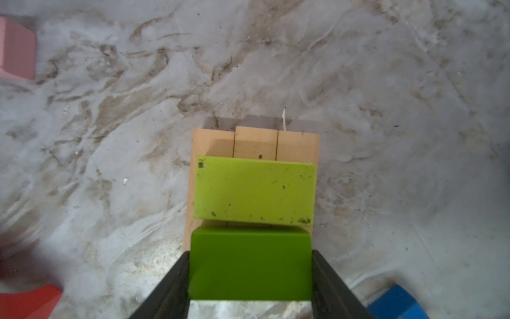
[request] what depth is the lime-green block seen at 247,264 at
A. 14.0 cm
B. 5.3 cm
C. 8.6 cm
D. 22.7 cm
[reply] C. 8.6 cm
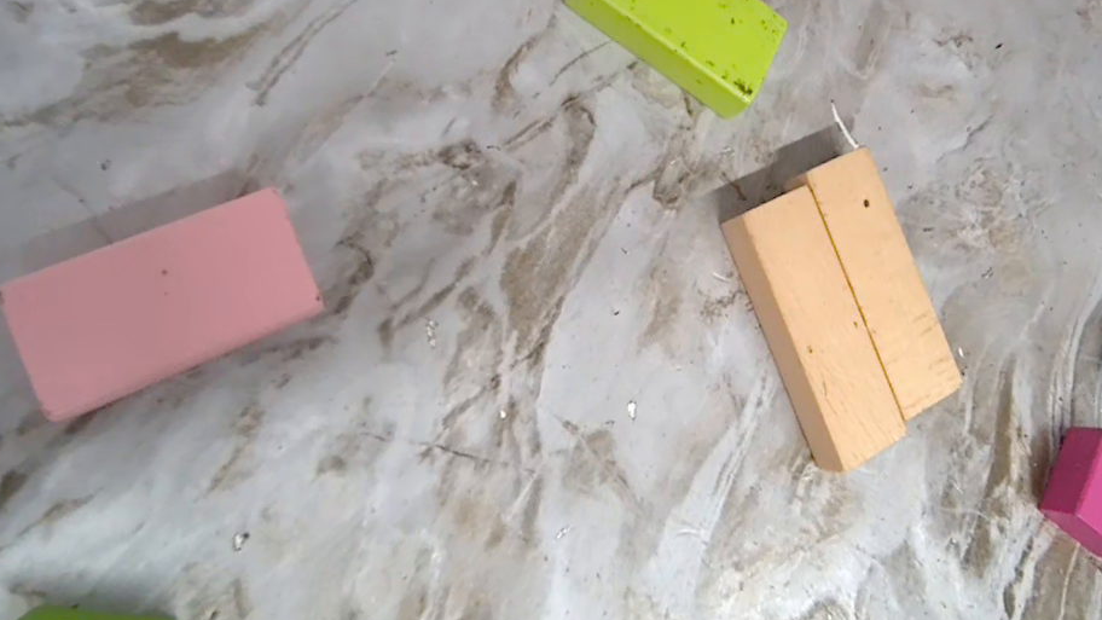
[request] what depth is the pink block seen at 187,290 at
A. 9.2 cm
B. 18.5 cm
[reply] B. 18.5 cm
